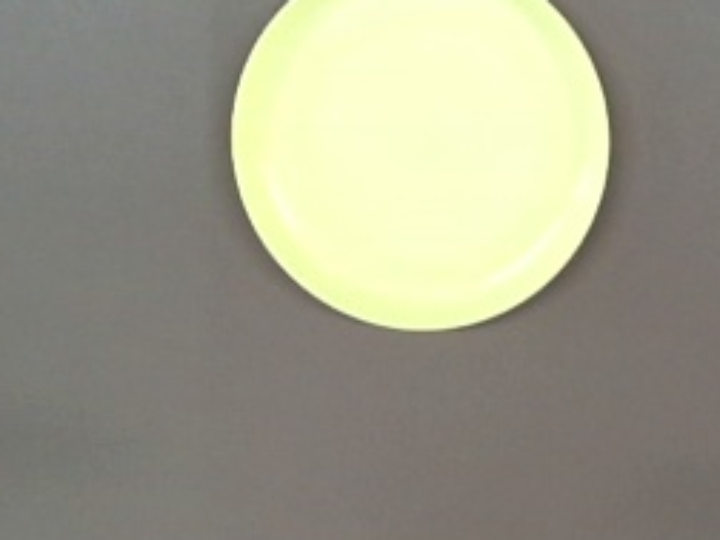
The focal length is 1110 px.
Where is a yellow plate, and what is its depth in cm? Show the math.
Pixel: (418, 110)
Edges: (286, 5), (555, 273)
Size in the image = √((555 - 286)² + (273 - 5)²) = 380 px
Real size ≈ 18.4 cm
Depth = focal length × real size / size in the image = 1110 × 18.4 / 380 = 53.7 cm
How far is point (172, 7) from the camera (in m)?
0.54
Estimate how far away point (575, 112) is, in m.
0.54
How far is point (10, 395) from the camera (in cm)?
59.5
